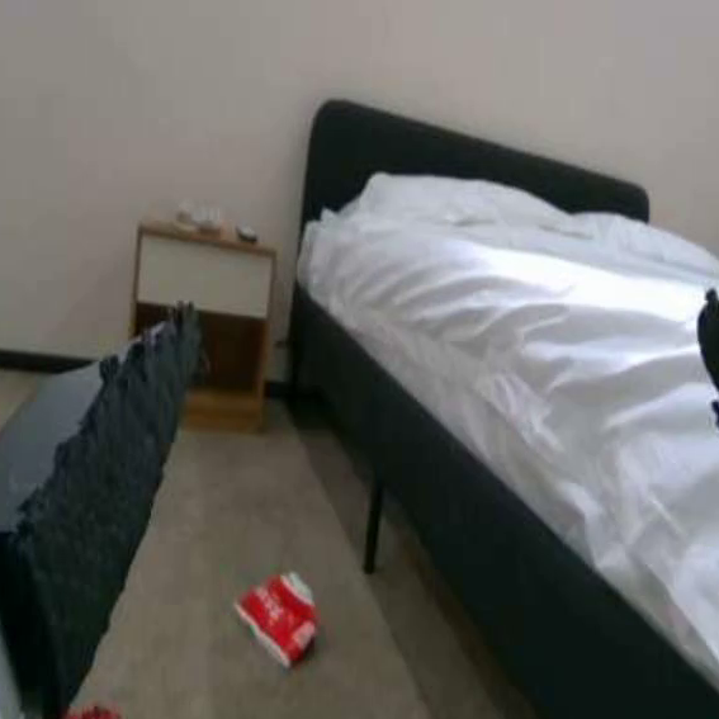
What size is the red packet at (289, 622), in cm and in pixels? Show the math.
Physical size ≈ 13.9 cm
Edge pixels: (261, 586), (309, 647)
Size in pixels = √((309 − 261)² + (647 − 586)²) = 78 px
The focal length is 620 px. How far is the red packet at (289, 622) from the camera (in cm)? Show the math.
Distance = focal length × physical size ÷ size in pixels = 620 × 13.9 ÷ 78 = 110.5 cm
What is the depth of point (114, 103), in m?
1.94
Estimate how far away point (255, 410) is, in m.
1.91
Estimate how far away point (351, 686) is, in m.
1.02
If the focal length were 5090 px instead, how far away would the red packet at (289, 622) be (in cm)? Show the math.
Distance = focal length × physical size ÷ size in pixels = 5090 × 13.9 ÷ 78 = 907.1 cm
